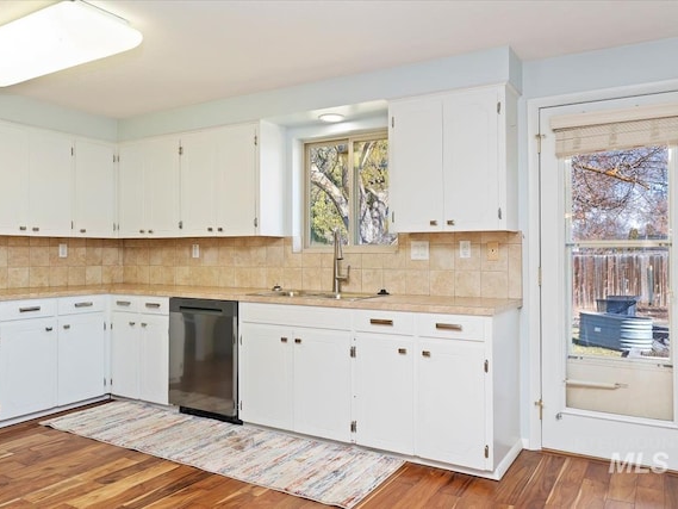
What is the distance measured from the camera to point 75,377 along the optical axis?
4106 mm

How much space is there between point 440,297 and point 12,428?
118 inches

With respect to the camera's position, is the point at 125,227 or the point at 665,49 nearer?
the point at 665,49

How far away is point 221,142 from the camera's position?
164 inches

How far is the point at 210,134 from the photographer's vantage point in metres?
4.20

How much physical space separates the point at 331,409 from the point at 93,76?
8.76ft

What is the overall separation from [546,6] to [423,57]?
32.8 inches

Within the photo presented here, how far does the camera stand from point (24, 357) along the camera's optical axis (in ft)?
12.4

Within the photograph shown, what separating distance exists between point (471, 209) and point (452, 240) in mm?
412

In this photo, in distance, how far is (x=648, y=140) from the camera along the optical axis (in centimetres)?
304

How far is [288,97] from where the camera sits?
384cm

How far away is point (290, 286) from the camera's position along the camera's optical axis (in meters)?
4.20

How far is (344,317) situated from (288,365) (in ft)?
1.70

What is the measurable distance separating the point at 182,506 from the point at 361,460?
1.01m

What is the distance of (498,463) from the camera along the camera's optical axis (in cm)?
291

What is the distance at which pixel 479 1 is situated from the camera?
8.31ft

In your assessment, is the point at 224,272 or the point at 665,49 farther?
the point at 224,272

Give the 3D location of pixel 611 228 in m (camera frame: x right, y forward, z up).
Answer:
(1.58, 3.18, 0.15)

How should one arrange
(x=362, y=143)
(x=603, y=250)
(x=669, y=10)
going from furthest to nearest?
1. (x=362, y=143)
2. (x=603, y=250)
3. (x=669, y=10)

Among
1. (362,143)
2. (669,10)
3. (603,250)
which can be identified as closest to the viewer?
(669,10)

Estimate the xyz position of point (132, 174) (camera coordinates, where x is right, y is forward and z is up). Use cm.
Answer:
(-177, 466, 68)

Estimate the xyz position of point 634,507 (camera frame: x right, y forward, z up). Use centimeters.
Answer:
(139, 258, -119)

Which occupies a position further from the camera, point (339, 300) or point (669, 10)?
point (339, 300)
